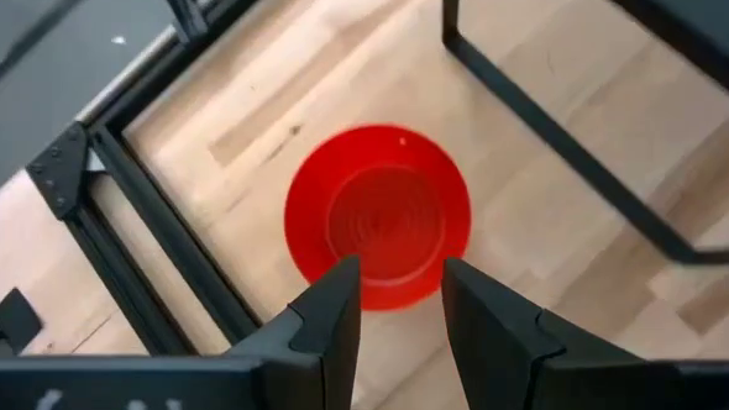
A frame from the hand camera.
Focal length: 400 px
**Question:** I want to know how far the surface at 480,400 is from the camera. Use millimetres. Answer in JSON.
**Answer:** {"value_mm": 80}

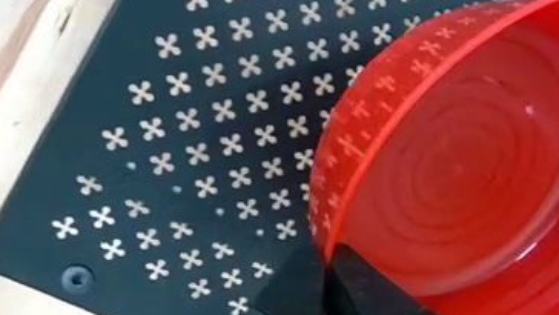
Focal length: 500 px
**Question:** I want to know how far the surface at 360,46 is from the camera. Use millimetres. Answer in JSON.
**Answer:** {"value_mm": 164}

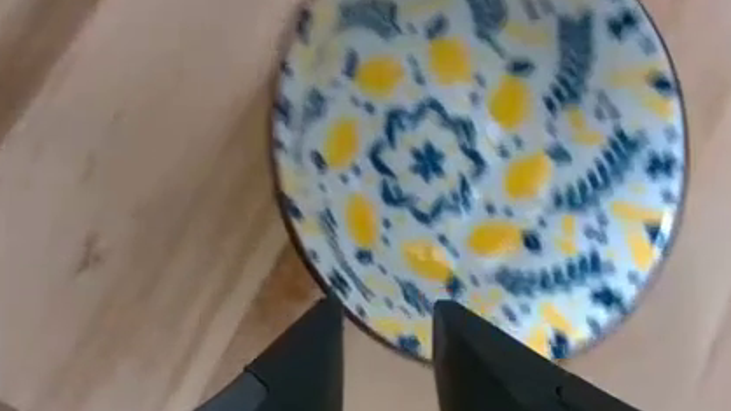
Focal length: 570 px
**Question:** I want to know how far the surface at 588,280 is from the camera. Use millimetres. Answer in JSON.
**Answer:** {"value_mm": 170}

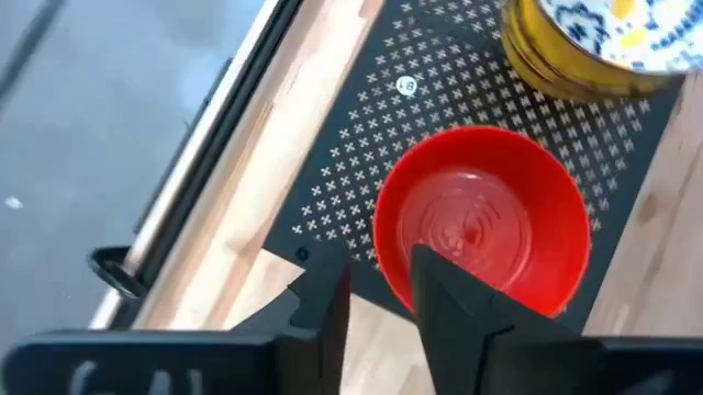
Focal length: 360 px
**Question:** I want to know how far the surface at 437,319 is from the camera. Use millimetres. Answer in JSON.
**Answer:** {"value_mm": 83}

